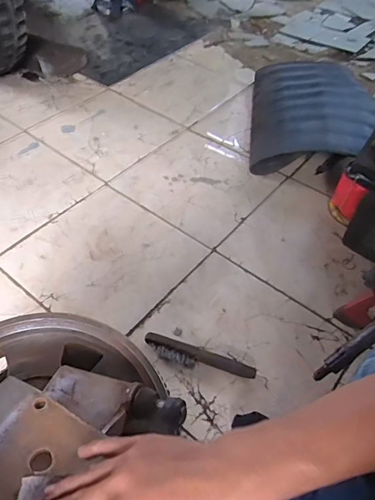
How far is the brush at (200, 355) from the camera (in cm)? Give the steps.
Edge pixels: (144, 338), (256, 375)
Physical size parallel to the image plane ~ 25.3 cm
Size in the image = sqrt((256 - 144)**2 + (375 - 338)**2) = 118 px
Focal length ~ 390 px
Depth = focal length * physical size / size in the image = 390 * 25.3 / 118 = 83.6 cm
